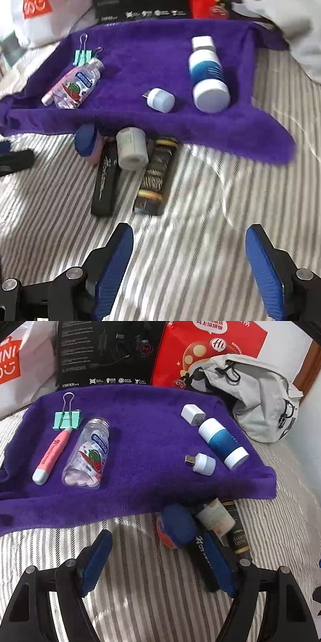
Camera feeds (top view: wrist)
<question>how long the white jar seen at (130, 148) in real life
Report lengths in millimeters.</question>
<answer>42 mm.</answer>
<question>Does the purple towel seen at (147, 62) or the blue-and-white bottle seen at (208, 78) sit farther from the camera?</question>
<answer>The purple towel.</answer>
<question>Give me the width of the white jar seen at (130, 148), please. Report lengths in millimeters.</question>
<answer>28 mm.</answer>
